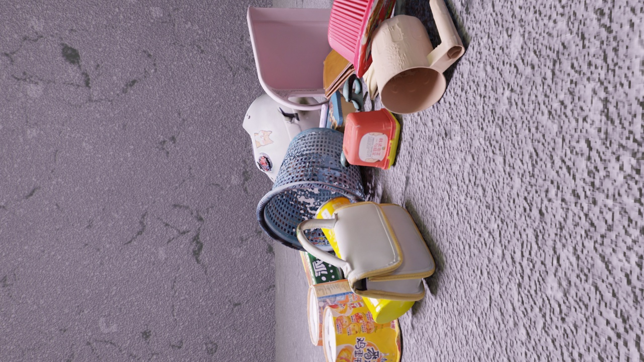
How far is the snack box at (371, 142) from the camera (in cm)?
76.9
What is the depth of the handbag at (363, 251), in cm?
65.9
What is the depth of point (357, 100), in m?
0.82
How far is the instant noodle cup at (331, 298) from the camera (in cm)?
95.1
